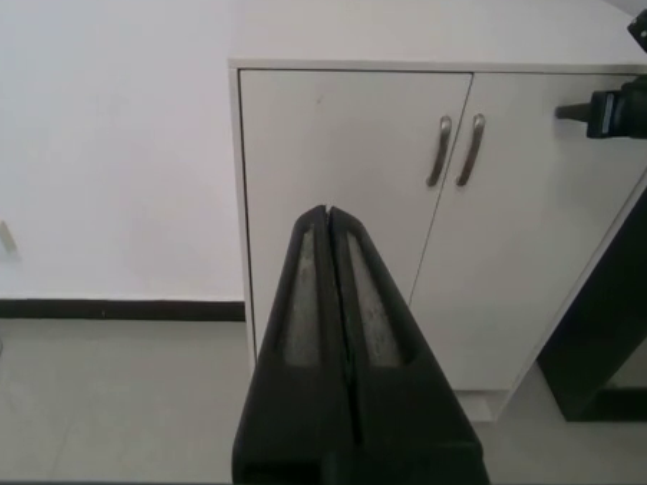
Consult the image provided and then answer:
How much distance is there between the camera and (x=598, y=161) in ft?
2.207

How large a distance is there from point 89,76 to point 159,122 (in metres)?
0.148

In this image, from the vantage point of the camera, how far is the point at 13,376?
3.758ft

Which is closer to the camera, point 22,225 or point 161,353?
point 22,225

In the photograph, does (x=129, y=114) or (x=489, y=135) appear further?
(x=129, y=114)

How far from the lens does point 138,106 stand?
88.7 cm

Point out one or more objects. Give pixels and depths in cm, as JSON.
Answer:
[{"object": "cabinet", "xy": [334, 137], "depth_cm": 60.7}]

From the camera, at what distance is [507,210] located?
717mm

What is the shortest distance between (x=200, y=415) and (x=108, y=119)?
2.333ft

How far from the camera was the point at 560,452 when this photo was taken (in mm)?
1135

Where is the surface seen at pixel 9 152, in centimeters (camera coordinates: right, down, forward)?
(-65.9, -18.8, 93.5)

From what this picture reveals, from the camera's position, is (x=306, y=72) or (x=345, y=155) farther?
(x=345, y=155)

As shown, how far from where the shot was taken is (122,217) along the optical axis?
1063 mm

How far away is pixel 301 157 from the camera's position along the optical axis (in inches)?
24.47

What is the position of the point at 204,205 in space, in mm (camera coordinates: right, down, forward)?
(-273, -83, 1053)

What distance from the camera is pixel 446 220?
0.723 metres

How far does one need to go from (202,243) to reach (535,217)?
731mm

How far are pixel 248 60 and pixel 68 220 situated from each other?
0.759 m
